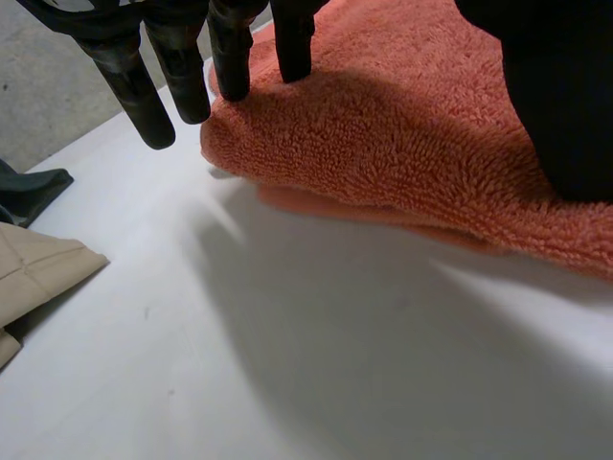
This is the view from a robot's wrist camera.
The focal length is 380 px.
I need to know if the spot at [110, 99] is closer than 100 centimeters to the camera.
Yes.

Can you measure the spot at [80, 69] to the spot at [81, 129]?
Approximately 8.6 centimeters.

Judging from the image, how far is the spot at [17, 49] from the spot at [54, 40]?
Approximately 4.5 centimeters.

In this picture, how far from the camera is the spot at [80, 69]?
Approximately 54.0 centimeters.

